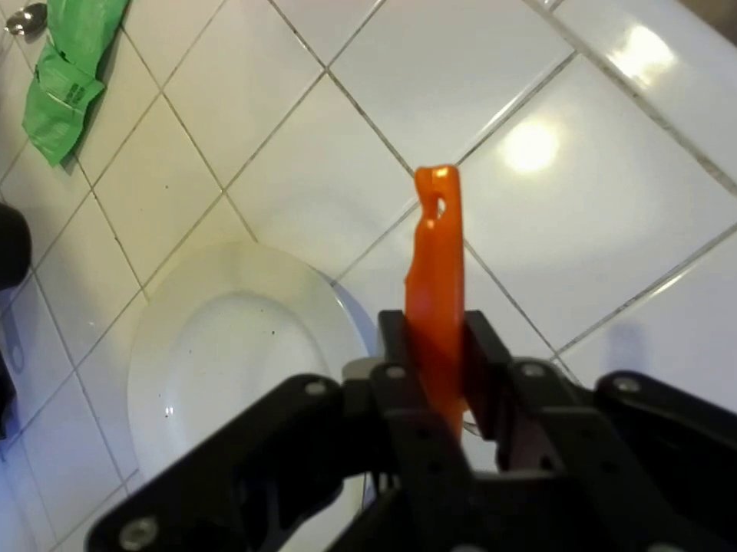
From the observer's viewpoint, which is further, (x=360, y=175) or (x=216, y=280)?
(x=216, y=280)

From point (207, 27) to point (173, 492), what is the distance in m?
0.408

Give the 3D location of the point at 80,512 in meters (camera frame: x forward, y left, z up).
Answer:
(0.469, 0.248, -0.204)

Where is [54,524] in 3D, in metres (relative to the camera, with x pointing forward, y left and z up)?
(0.490, 0.283, -0.225)

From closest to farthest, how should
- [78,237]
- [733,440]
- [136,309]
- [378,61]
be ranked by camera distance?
1. [733,440]
2. [378,61]
3. [136,309]
4. [78,237]

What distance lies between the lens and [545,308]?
0.959ft

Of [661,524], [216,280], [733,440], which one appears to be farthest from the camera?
[216,280]

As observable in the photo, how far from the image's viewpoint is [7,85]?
55.6cm

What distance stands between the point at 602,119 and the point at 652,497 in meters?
0.238

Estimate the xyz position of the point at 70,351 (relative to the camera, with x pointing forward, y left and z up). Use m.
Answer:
(0.487, 0.267, -0.068)

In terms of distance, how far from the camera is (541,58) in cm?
29.7

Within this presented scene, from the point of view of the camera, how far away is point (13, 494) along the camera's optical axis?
513 mm

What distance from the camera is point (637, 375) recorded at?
0.126 m

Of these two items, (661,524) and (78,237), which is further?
(78,237)

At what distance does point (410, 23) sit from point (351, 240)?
0.132 meters

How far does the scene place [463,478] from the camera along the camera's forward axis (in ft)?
0.289

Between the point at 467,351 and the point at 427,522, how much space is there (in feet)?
0.287

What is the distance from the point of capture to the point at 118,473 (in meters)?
0.447

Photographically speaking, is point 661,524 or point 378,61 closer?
point 661,524

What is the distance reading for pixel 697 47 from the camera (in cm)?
26.4

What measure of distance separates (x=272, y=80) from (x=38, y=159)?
289mm

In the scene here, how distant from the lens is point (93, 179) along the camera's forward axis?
482 millimetres

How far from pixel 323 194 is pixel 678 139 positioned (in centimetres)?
19.5
